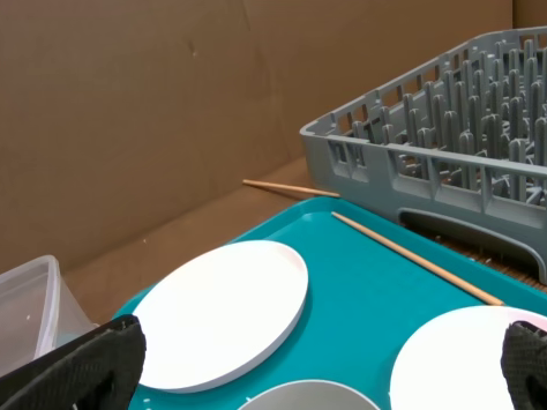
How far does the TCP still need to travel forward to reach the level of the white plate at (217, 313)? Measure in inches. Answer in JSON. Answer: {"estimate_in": 8.3}
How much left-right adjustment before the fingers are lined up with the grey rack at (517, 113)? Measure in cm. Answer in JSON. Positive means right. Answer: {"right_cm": 22.4}
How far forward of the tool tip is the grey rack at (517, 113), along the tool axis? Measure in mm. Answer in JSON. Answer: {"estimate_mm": 367}
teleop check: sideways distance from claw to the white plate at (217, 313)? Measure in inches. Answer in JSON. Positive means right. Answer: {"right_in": -4.2}
